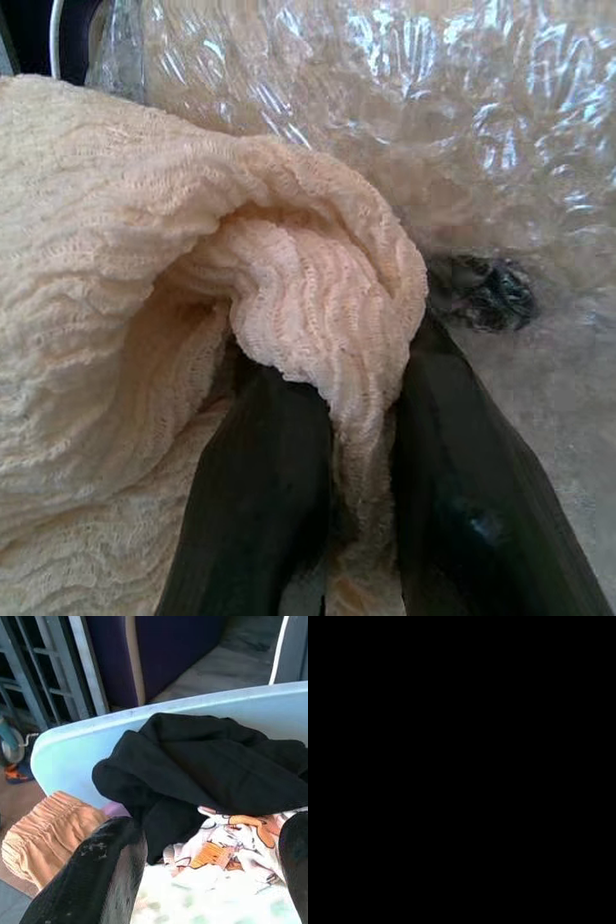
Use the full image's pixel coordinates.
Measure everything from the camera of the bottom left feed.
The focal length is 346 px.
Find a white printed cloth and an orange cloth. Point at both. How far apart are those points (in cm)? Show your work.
White printed cloth: at (257, 841), depth ≈ 27.3 cm
Orange cloth: at (44, 841), depth ≈ 30.4 cm
Offset in the image plane ≈ 18.2 cm
Depth offset = 30.4 - 27.3 = 3.1 cm
Distance = √(offset in the image plane² + depth offset²) = √(18.2² + 3.1²) = 18.5 cm
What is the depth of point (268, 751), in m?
0.319
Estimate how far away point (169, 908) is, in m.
0.288
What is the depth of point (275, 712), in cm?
39.6
